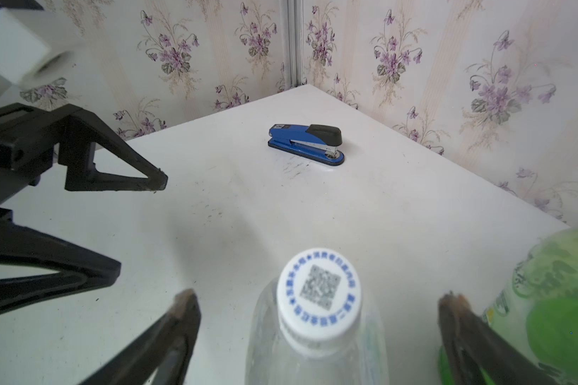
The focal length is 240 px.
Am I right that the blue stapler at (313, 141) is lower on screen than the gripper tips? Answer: No.
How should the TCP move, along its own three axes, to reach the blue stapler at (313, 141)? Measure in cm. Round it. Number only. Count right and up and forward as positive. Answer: [-1, -6, 35]
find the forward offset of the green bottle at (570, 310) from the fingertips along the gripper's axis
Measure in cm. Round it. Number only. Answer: 1
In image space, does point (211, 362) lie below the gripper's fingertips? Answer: Yes.
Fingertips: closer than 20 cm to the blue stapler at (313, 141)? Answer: No.
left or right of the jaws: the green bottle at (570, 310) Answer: right
